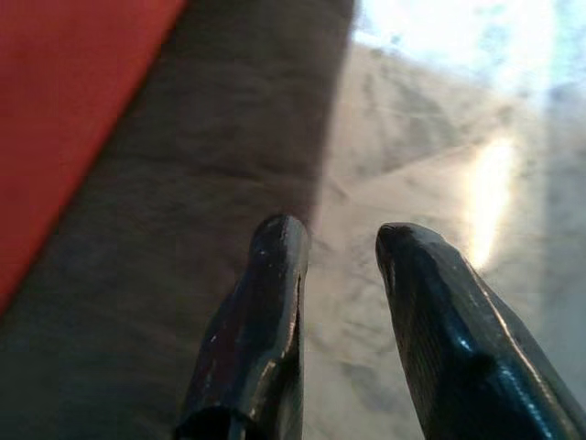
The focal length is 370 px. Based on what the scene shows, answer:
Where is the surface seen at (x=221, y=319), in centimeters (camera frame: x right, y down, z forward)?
(-1.2, 1.7, 6.2)

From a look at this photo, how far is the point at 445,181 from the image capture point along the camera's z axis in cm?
80.7

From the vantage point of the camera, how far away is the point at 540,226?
82.6cm

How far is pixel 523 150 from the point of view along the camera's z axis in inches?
33.49

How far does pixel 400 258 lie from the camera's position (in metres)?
0.08

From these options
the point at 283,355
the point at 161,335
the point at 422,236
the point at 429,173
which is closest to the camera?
the point at 283,355

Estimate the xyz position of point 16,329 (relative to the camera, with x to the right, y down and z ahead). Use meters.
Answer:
(-0.118, 0.048, 0.157)

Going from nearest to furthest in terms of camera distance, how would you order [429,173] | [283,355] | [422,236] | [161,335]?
[283,355], [422,236], [161,335], [429,173]

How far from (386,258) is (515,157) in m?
0.91

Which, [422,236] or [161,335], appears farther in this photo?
[161,335]

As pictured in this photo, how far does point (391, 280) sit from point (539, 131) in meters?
0.98

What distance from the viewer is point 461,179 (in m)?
0.81

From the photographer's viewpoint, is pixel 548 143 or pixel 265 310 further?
pixel 548 143

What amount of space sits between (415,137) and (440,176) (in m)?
0.10

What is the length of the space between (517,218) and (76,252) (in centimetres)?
88.8

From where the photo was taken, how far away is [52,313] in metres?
0.16

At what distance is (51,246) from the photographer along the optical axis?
0.557 ft

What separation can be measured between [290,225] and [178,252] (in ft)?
0.32

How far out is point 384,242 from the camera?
0.305 feet

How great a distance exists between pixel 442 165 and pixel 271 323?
0.84 meters

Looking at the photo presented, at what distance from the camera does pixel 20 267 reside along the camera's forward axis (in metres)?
0.16

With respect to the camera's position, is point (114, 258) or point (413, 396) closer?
point (413, 396)

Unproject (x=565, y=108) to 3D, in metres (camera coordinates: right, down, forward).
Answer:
(0.655, -0.259, 0.890)
